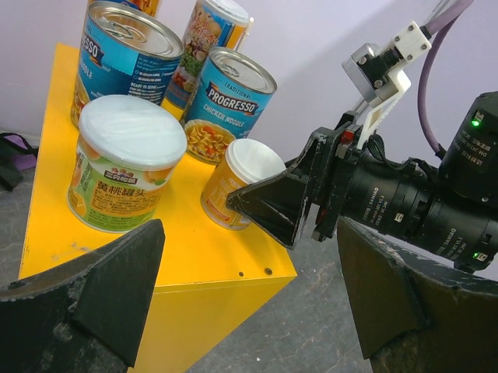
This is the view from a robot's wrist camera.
Question: If the image is split into two equal columns numbered 0 and 1 from the right, which holds the white lid at column 130, row 130, column 1 or column 0?
(a) column 1 (b) column 0
Answer: a

Question: Assuming identical actual sizes, which would cover fewer pixels: the blue can at column 234, row 91 or the white lid at column 130, row 130?
(a) the blue can (b) the white lid
Answer: a

Question: Does moving the white lid at column 130, row 130 a short way to the right in the image take it farther from the blue can at column 234, row 91?
(a) yes (b) no
Answer: b

